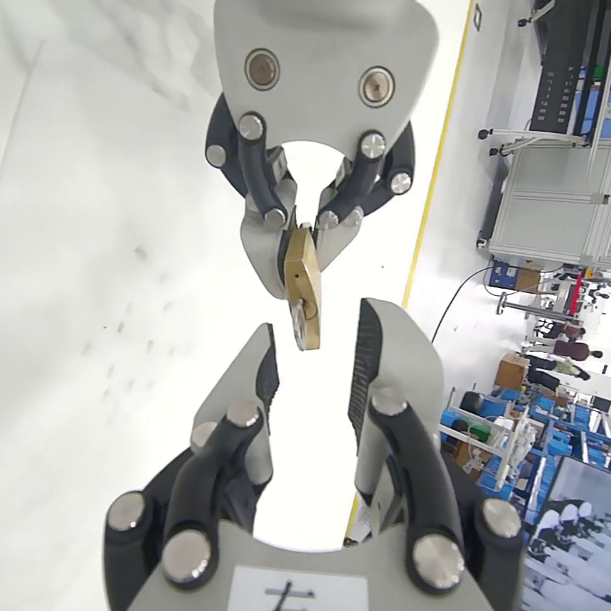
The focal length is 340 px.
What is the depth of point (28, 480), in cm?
20.1
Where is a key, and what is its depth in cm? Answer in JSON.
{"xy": [299, 324], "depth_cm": 14.8}
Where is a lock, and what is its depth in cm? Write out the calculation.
Location: (303, 265)
Edges: (299, 228), (305, 350)
Apparent span = sqrt((305 - 299)^2 + (350 - 228)^2) = 122 px
True span ≈ 5.3 cm
Distance = focal length * true span / apparent span = 340 * 5.3 / 122 = 14.8 cm
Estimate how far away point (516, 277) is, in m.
3.330
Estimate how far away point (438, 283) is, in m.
2.514
